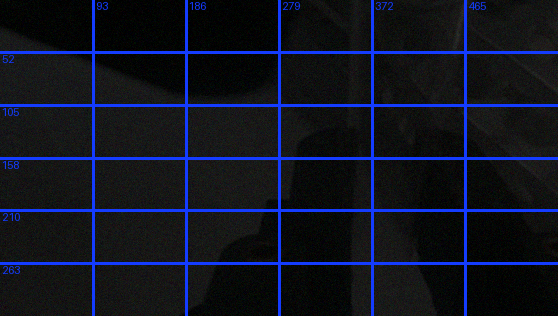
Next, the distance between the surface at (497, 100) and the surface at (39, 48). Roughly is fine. Around 217 mm.
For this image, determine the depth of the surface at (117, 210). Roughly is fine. Close to 201 mm.
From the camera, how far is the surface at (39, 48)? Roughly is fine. 264 mm.
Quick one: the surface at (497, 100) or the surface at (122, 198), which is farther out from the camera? The surface at (122, 198).
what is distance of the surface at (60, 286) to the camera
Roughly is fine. 185 mm or so.
